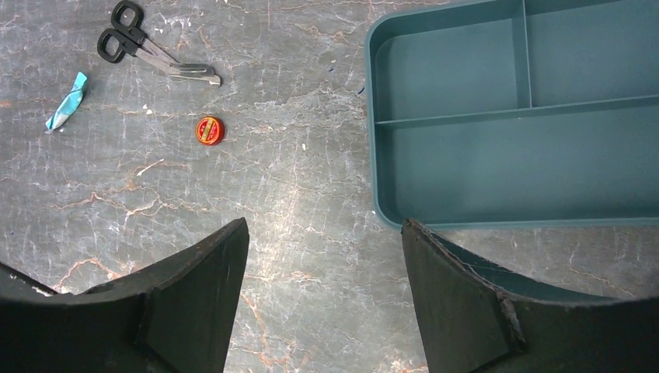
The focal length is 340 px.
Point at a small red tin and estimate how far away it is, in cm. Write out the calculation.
Position in the image: (208, 129)
Opposite edges: (195, 130), (224, 130)
Span in the image = 224 - 195 = 29 px
Actual span ≈ 2.7 cm
Distance from the camera = focal length * actual span / span in the image = 340 * 2.7 / 29 = 31.7 cm
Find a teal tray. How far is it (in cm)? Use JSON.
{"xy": [513, 117], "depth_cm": 24.2}
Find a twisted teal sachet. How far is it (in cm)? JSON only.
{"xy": [67, 99], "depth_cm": 33.6}
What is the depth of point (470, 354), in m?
0.079
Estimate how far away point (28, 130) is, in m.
0.361
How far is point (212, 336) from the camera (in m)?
0.102
